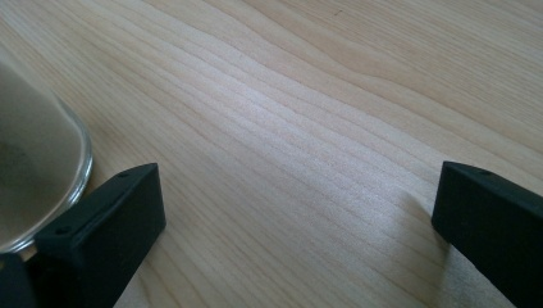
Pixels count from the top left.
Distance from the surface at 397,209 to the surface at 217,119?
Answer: 9.8 centimeters
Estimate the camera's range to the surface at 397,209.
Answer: 12.4 centimeters
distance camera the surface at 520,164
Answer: 13.5 centimeters
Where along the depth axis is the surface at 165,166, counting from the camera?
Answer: 13.5 centimeters
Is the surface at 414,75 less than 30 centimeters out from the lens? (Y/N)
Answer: Y
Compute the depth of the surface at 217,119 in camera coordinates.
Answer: 14.7 centimeters
